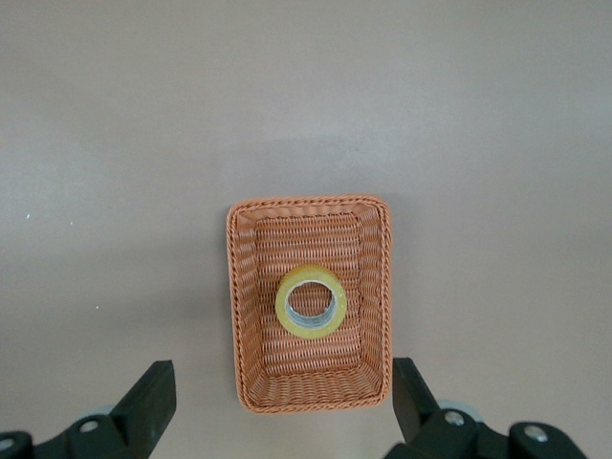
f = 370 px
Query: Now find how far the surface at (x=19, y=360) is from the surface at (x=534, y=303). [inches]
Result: About 35.0 inches.
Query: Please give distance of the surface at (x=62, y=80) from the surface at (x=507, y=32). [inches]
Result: About 27.6 inches.
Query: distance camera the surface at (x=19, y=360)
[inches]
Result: About 24.4 inches.
